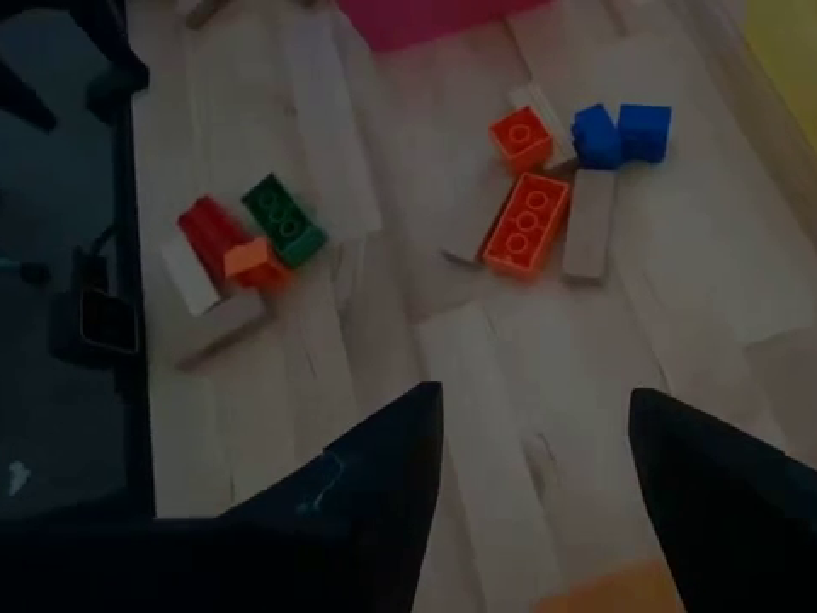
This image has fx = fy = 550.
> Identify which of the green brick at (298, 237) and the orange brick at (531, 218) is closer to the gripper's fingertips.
the orange brick
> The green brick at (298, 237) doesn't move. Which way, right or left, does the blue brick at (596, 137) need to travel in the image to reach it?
left
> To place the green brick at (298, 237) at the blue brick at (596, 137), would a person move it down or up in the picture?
up
